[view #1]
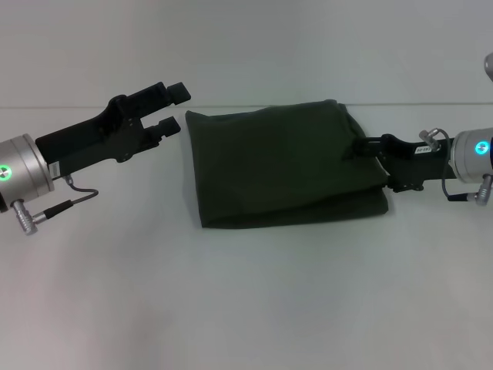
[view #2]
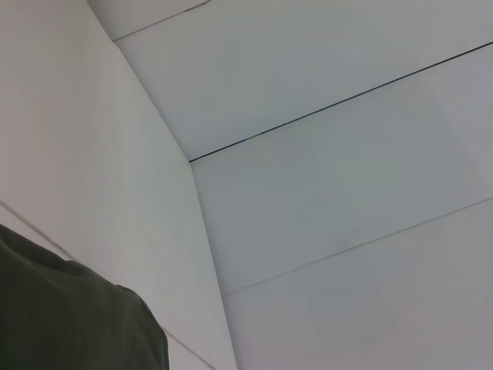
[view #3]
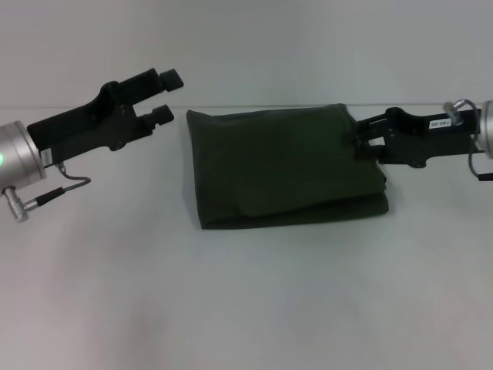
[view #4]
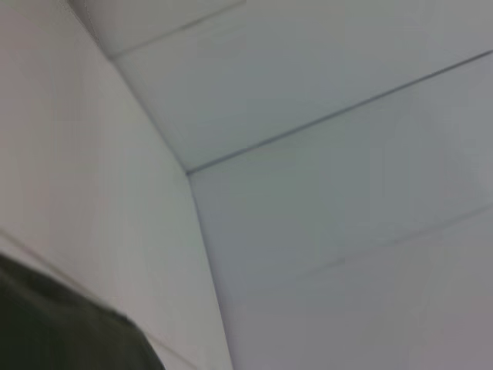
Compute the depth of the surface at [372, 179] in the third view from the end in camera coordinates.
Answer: 40.5 inches
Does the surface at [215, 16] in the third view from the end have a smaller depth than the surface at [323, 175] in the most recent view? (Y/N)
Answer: Y
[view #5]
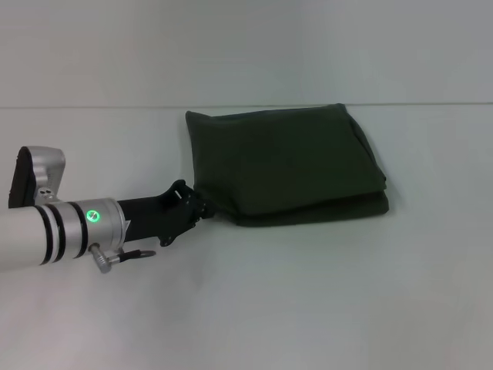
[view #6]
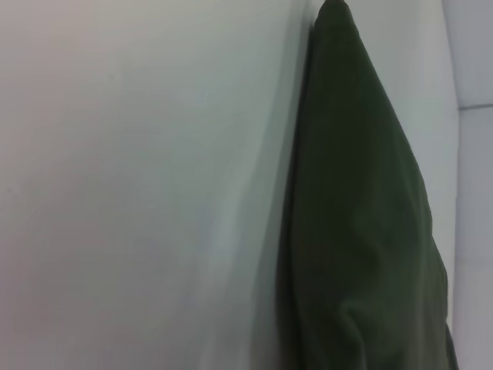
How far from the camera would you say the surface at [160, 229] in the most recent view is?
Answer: 5.8 inches
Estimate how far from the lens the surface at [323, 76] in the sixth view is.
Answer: 9.9 inches
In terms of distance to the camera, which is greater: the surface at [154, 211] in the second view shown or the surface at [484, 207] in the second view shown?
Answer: The surface at [484, 207] in the second view shown
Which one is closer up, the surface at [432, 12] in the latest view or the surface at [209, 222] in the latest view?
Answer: The surface at [209, 222] in the latest view
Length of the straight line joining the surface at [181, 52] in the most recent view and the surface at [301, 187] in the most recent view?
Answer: 3.9 inches
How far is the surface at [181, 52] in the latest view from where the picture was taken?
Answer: 6.4 inches
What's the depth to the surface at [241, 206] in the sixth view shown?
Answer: 7.5 inches
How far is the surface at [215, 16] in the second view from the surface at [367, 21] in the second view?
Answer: 12.9 inches
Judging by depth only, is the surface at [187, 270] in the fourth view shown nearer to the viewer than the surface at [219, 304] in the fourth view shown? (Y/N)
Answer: Y
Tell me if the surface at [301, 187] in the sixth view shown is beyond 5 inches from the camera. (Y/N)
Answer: Y
